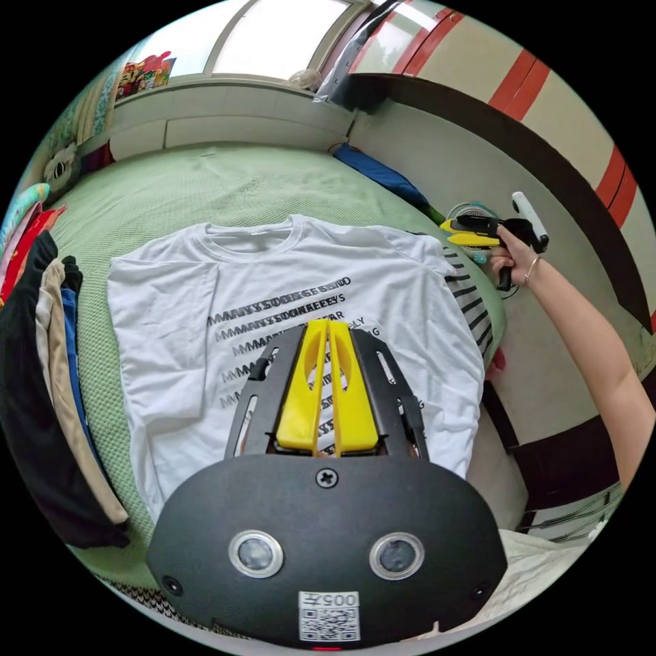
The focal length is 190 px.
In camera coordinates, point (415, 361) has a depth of 0.32 metres.
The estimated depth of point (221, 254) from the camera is 0.30 metres.
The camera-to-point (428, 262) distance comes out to 0.38 metres.
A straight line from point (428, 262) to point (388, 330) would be 0.20 metres long.
